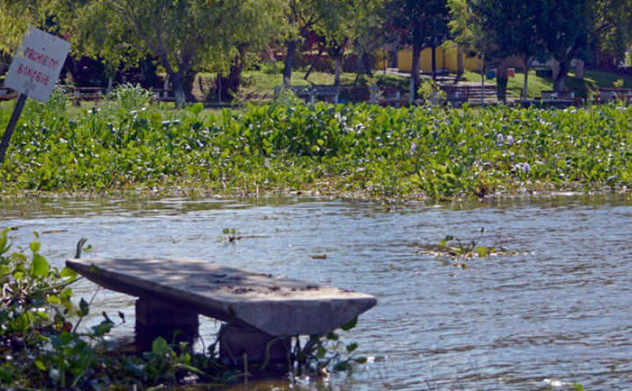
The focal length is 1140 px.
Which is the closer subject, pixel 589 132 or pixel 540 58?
pixel 589 132

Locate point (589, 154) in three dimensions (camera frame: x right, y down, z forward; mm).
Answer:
(5192, -773, 21649)

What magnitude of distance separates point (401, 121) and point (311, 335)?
50.6ft

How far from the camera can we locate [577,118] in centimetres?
2368

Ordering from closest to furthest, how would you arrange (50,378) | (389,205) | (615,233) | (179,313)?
(50,378) < (179,313) < (615,233) < (389,205)

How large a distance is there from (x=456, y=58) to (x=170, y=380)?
237ft

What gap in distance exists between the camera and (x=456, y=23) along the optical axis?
6353 cm

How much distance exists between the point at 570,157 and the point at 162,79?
141 feet

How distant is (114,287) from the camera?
855 cm

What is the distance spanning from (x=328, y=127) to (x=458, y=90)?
35790 millimetres

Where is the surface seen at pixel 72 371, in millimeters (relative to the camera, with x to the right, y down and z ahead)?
(-1475, 1062, 6894)

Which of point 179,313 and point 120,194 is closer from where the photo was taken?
point 179,313

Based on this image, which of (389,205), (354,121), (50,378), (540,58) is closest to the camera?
(50,378)

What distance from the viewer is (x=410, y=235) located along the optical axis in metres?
14.6

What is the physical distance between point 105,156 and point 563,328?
13256 millimetres

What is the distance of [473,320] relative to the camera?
943 cm

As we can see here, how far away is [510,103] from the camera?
56.0 m

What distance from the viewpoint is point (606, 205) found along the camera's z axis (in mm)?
17916

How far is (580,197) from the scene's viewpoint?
19.2m

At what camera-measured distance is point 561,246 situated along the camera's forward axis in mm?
13499

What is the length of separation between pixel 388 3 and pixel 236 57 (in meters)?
12.3

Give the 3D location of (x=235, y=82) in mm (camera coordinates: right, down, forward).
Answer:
(-4328, -6087, 61078)
